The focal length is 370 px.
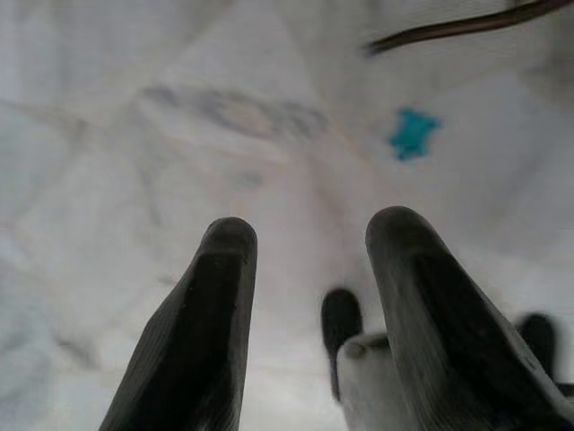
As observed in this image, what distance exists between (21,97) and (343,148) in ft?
2.392

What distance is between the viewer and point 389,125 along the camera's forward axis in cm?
63.6

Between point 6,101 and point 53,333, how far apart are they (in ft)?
1.724

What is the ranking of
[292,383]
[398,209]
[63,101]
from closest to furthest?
[398,209], [292,383], [63,101]

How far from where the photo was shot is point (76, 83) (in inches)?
31.19

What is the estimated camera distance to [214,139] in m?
0.689

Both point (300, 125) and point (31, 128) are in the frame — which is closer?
point (300, 125)

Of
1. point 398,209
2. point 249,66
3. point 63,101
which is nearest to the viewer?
point 398,209

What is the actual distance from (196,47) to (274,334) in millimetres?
590

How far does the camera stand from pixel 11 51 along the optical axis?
0.822 m

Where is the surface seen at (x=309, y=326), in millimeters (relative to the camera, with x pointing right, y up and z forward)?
(33, -189, 633)

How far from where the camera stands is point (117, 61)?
78.3cm

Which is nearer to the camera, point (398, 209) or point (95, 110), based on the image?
point (398, 209)

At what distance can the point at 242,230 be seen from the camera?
0.104m

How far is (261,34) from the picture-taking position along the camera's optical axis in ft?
2.354

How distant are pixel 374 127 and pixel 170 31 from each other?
0.485 m

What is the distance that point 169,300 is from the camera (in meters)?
0.071

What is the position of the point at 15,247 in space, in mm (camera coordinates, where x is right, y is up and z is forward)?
(-585, -64, 772)

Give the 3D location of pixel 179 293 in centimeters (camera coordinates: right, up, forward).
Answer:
(-2.2, -1.5, 7.1)

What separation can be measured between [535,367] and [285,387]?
63.2cm

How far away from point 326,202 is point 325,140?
11.1cm

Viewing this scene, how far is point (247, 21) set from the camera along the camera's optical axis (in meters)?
0.733

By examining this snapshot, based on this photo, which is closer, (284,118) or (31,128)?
(284,118)
